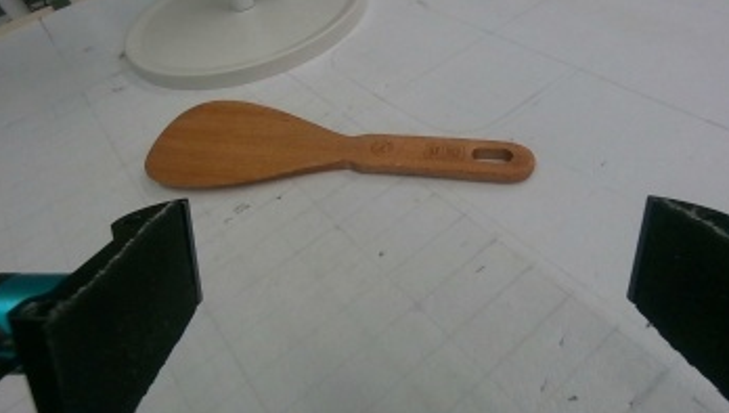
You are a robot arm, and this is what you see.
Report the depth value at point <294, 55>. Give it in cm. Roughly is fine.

32 centimeters from the camera.

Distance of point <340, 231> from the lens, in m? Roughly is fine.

0.22 meters or so.

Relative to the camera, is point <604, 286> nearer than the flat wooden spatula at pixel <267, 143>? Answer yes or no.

yes

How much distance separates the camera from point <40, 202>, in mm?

The camera is 275 millimeters from point <40, 202>.

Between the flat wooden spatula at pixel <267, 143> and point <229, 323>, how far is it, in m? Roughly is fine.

My estimate is 0.11 meters.

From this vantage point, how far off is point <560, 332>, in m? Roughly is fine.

Looks like 0.17 meters.

